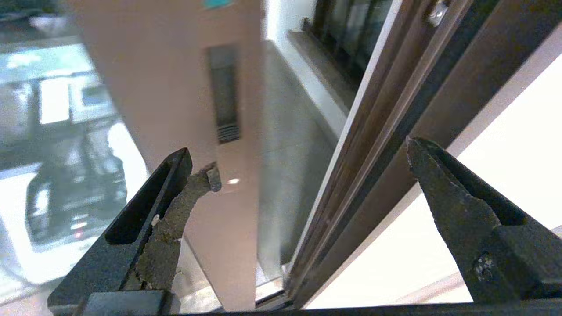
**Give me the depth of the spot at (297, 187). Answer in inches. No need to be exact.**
52 in

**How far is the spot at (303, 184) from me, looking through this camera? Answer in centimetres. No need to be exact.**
132 cm

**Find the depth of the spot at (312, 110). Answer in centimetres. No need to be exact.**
154 cm

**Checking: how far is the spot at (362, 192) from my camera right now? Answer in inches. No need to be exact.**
17 in

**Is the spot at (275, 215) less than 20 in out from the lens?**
no

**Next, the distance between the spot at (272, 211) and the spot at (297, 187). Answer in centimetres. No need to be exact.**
17 cm

